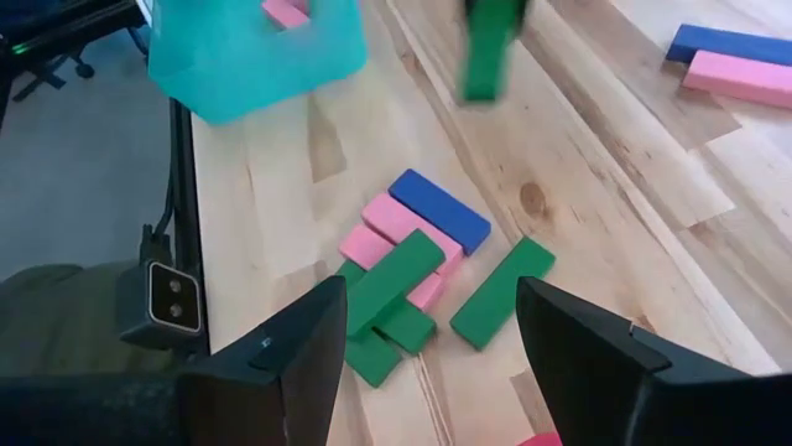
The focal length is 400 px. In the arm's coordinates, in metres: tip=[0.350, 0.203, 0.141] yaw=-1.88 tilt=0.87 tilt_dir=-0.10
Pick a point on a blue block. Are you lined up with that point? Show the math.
Blue block: at (430, 202)
Going straight down, the gripper lands at: (484, 370)
Error right in the image ≈ -0.027 m
Error up in the image ≈ 0.109 m
Image right, in the arm's axes = (cos(yaw), sin(yaw)) = (cos(-1.88), sin(-1.88)) = (-0.304, -0.953)
Image up, in the arm's axes = (-sin(yaw), cos(yaw)) = (0.953, -0.304)
Move = error right × image right + error up × image up = -0.027 × (-0.304, -0.953) + 0.109 × (0.953, -0.304) = (0.112, -0.007) m
Target = tip + move = (0.350, 0.203) + (0.112, -0.007) = (0.462, 0.196) m
Distance to move = √(0.112² + (-0.007)²) = 0.112 m
Lined up (within 0.02 m)? 0.112 ≥ 0.02, so no
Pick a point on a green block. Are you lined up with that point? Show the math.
Green block: at (483, 315)
Going straight down, the gripper lands at: (484, 370)
Error right in the image ≈ 0.002 m
Error up in the image ≈ 0.029 m
Image right, in the arm's axes = (cos(yaw), sin(yaw)) = (cos(-1.88), sin(-1.88)) = (-0.304, -0.953)
Image up, in the arm's axes = (-sin(yaw), cos(yaw)) = (0.953, -0.304)
Move = error right × image right + error up × image up = 0.002 × (-0.304, -0.953) + 0.029 × (0.953, -0.304) = (0.027, -0.011) m
Target = tip + move = (0.350, 0.203) + (0.027, -0.011) = (0.377, 0.192) m
Distance to move = √(0.027² + (-0.011)²) = 0.029 m
Lined up (within 0.02 m)? 0.029 ≥ 0.02, so no
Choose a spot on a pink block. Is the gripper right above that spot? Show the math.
Pink block: at (755, 81)
Going straight down, the gripper lands at: (484, 370)
Error right in the image ≈ 0.198 m
Error up in the image ≈ 0.181 m
Image right, in the arm's axes = (cos(yaw), sin(yaw)) = (cos(-1.88), sin(-1.88)) = (-0.304, -0.953)
Image up, in the arm's axes = (-sin(yaw), cos(yaw)) = (0.953, -0.304)
Move = error right × image right + error up × image up = 0.198 × (-0.304, -0.953) + 0.181 × (0.953, -0.304) = (0.112, -0.244) m
Target = tip + move = (0.350, 0.203) + (0.112, -0.244) = (0.462, -0.041) m
Distance to move = √(0.112² + (-0.244)²) = 0.268 m
Lined up (within 0.02 m)? 0.268 ≥ 0.02, so no
